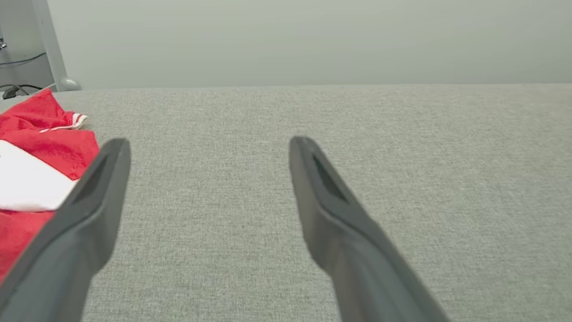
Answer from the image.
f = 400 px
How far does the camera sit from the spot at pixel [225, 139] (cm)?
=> Approximately 36.6 centimetres.
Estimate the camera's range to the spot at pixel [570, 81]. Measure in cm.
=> About 75.4 centimetres from the camera.
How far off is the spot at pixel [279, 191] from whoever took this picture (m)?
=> Maybe 0.319 metres.
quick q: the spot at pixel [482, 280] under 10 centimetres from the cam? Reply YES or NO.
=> NO.
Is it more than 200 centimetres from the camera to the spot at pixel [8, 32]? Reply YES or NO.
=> NO.
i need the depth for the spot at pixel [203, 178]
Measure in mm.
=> Close to 323 millimetres.
